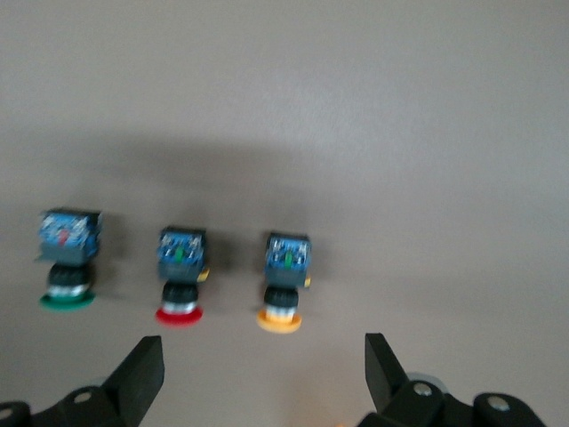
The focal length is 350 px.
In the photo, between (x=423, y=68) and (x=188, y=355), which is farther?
(x=188, y=355)

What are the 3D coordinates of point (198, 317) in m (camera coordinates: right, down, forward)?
(-0.075, 0.088, 0.294)

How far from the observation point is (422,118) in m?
0.283

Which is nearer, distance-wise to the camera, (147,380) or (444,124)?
(147,380)

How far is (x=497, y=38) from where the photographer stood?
272 mm

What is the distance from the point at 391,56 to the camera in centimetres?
27.2

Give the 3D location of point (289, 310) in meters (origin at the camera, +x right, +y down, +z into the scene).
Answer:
(0.002, 0.080, 0.286)

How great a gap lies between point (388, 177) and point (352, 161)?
0.035 m

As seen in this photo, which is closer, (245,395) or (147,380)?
(147,380)

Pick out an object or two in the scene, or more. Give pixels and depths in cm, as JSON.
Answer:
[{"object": "button", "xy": [286, 285], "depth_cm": 28.2}]

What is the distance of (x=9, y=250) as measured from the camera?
291mm

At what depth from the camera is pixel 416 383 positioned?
4.22 inches

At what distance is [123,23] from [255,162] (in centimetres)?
14.4

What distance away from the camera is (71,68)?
263 mm

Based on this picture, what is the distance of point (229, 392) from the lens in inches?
12.97

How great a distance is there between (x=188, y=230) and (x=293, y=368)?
0.542 feet

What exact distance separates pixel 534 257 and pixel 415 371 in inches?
6.07

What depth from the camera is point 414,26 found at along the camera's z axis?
26.7cm
